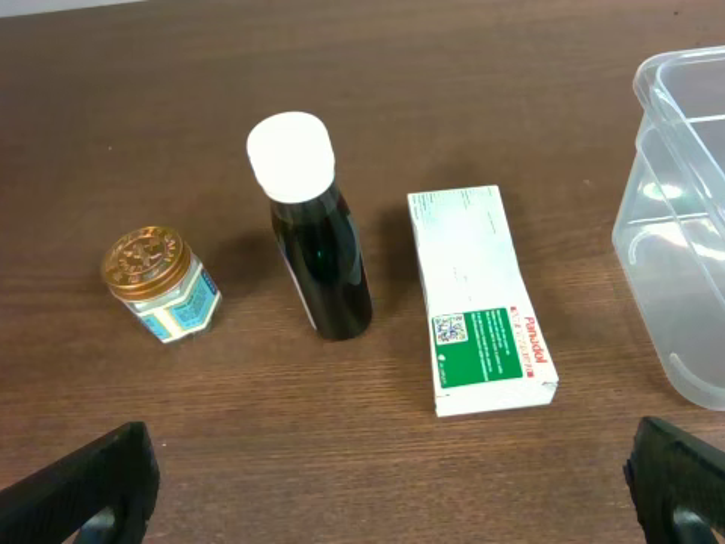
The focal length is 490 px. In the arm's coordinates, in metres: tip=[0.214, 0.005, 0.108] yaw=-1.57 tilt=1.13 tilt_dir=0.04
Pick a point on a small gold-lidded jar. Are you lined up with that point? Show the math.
Small gold-lidded jar: pixel (159, 281)
Where the gripper would land if it went straight down: below the picture
Offset right in the picture ≈ -0.116 m
Offset up in the picture ≈ 0.104 m
Picture right, in the arm's axes = (cos(yaw), sin(yaw)) = (cos(-1.57), sin(-1.57)) = (0.001, -1.000)
Picture up, in the arm's axes = (-sin(yaw), cos(yaw)) = (1.000, 0.001)
Move = offset right * picture right + offset up * picture up = -0.116 * (0.001, -1.000) + 0.104 * (1.000, 0.001) = (0.104, 0.116) m
Target = tip + move = (0.214, 0.005) + (0.104, 0.116) = (0.318, 0.121) m
Distance to move = sqrt(0.104^2 + 0.116^2) = 0.156 m
Lined up (within 0.02 m)? 0.156 >= 0.02, so no
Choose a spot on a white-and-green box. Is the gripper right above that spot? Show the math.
White-and-green box: pixel (476, 296)
Where the gripper would land if it went straight down: below the picture
Offset right in the picture ≈ 0.029 m
Offset up in the picture ≈ 0.099 m
Picture right, in the arm's axes = (cos(yaw), sin(yaw)) = (cos(-1.57), sin(-1.57)) = (0.001, -1.000)
Picture up, in the arm's axes = (-sin(yaw), cos(yaw)) = (1.000, 0.001)
Move = offset right * picture right + offset up * picture up = 0.029 * (0.001, -1.000) + 0.099 * (1.000, 0.001) = (0.099, -0.029) m
Target = tip + move = (0.214, 0.005) + (0.099, -0.029) = (0.313, -0.024) m
Distance to move = sqrt(0.099^2 + (-0.029)^2) = 0.103 m
Lined up (within 0.02 m)? 0.103 >= 0.02, so no
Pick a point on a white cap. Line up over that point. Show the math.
White cap: pixel (292, 157)
Where the gripper would land if it went straight down: below the picture
Offset right in the picture ≈ -0.038 m
Offset up in the picture ≈ 0.107 m
Picture right, in the arm's axes = (cos(yaw), sin(yaw)) = (cos(-1.57), sin(-1.57)) = (0.001, -1.000)
Picture up, in the arm's axes = (-sin(yaw), cos(yaw)) = (1.000, 0.001)
Move = offset right * picture right + offset up * picture up = -0.038 * (0.001, -1.000) + 0.107 * (1.000, 0.001) = (0.107, 0.038) m
Target = tip + move = (0.214, 0.005) + (0.107, 0.038) = (0.321, 0.043) m
Distance to move = sqrt(0.107^2 + 0.038^2) = 0.114 m
Lined up to begin with (within 0.02 m)? 0.114 >= 0.02, so no
